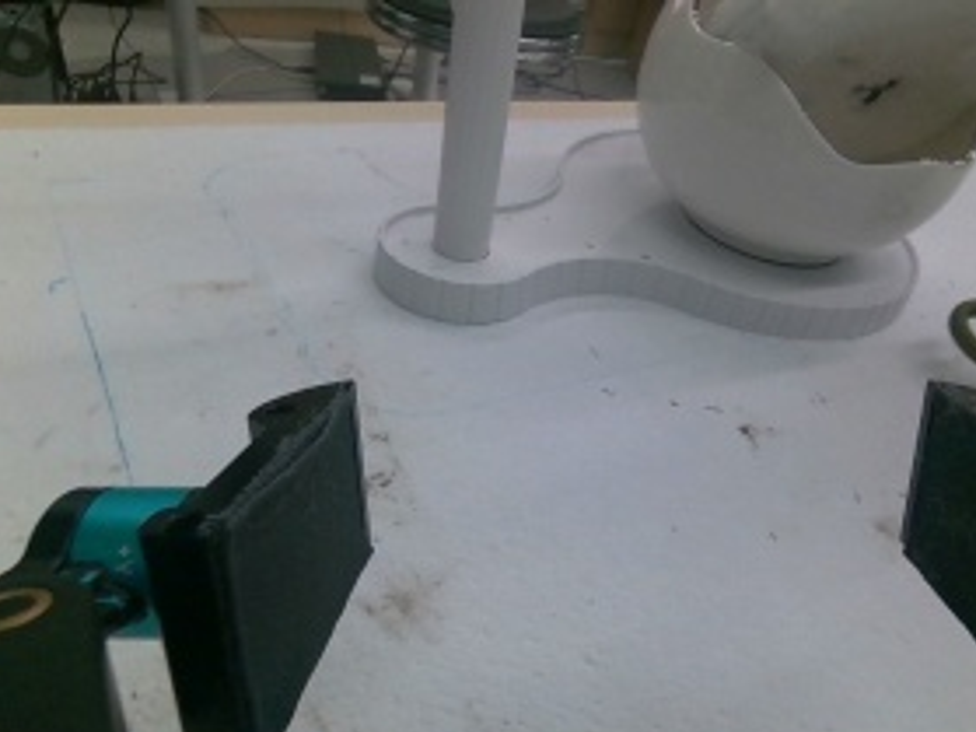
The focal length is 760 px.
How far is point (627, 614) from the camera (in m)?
0.18
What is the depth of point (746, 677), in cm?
17.4
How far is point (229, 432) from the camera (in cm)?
19.8
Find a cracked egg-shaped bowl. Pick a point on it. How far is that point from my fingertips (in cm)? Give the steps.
Where the fingertips would meet: at (639, 462), depth: about 11.2 cm
Cracked egg-shaped bowl: at (799, 204), depth: about 27.2 cm
Ahead = object depth - fingertip depth = 27.2 - 11.2 = 16.0 cm
Right of the fingertips: about 7.3 cm
Down from the fingertips: about -8.3 cm
Total distance = sqrt(ahead^2 + right^2 + down^2) = sqrt(16.0^2 + 7.3^2 + (-8.3)^2) = 19.4 cm
